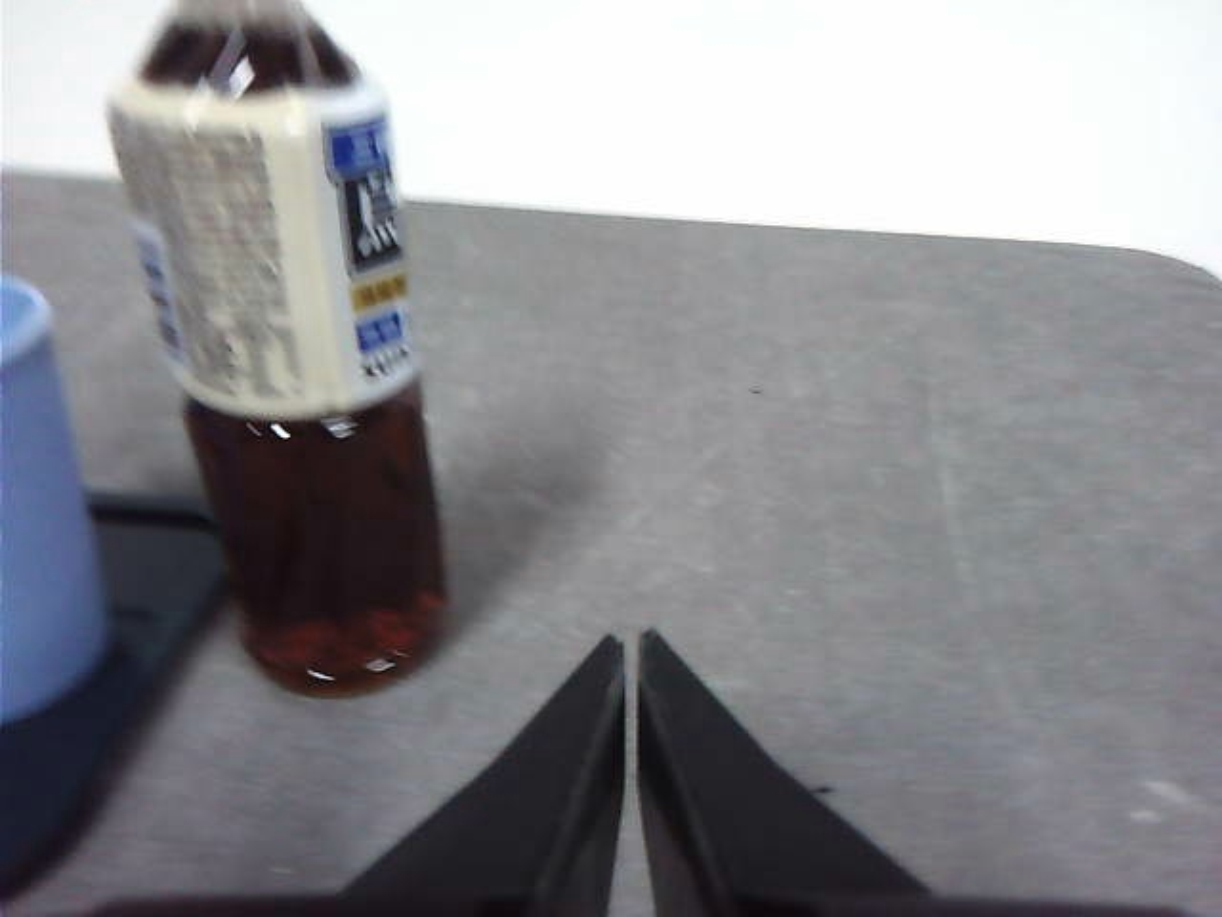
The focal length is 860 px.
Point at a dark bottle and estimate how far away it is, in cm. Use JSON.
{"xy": [252, 144], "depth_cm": 17.4}
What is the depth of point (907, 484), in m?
0.387
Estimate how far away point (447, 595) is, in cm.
28.8
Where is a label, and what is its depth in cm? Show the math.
Position in the image: (264, 205)
Edge pixels: (245, 99), (287, 417)
Apparent span = sqrt((287 - 245)^2 + (417 - 99)^2) = 321 px
Physical span ≈ 7.0 cm
Depth = focal length * physical span / apparent span = 860 * 7.0 / 321 = 18.8 cm
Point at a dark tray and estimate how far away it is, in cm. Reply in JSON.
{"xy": [159, 553], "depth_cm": 31.3}
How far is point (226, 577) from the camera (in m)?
0.304
